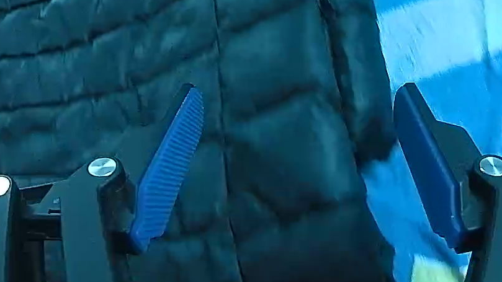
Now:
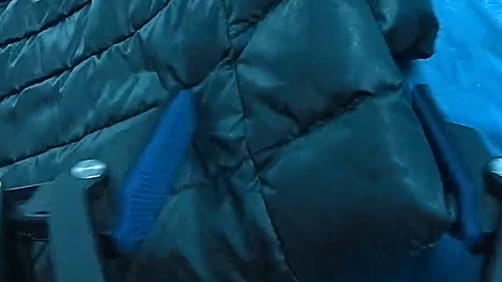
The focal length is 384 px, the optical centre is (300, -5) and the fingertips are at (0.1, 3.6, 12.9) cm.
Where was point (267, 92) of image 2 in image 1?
[251, 180]
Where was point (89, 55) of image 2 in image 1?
[87, 96]
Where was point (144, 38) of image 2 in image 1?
[142, 97]
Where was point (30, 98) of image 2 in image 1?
[24, 122]
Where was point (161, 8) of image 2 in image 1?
[161, 73]
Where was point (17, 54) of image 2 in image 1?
[13, 72]
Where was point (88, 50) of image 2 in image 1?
[86, 91]
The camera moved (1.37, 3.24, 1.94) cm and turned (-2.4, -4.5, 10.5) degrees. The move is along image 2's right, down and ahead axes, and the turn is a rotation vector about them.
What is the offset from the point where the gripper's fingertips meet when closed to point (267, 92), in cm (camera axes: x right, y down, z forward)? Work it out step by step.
Match in image 1: (251, 180)
Lens distortion: too large to triangulate
Estimated depth ≈ 10.4 cm
Right of the camera = (x - centre x) · depth / focal length = (267 - 300) · 10.4 / 384 = -0.9 cm
Down from the camera = (y - centre y) · depth / focal length = (92 - (-5)) · 10.4 / 384 = 2.6 cm
Offset = (right, down, depth) - fingertips = (-0.9, 2.6, 10.4) - (0.1, 3.6, 12.9) = (-1.0, -1.0, -2.5) cm
Would closing now pinch that exact spot? maybe
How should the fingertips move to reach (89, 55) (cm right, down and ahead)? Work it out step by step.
Match in image 1: (87, 96)
Lens distortion: large, but it has little effect on this depth
Corrected for the turn = (87, 96) rotated by (2.4, 4.5, -10.5) degrees = (146, 108)
Parallax in x = 146 - 89 = 57 px
Pixels from centre = 146 - 300 = -154 px
Depth = (focal length · move right - pixels from centre · move ahead) / parallax = (384 · 1.37 - (-154) · 1.94) / 57 = (526.08 - (-298.76)) / 57 = 824.84 / 57 = 14.5 cm
Right of the camera ≈ -9.0 cm
Down from the camera ≈ 2.6 cm
Offset = (right, down, depth) - fingertips = (-9.0, 2.6, 14.5) - (0.1, 3.6, 12.9) = (-9.1, -1.0, 1.6) cm
Would closing now pinch that exact spot? no
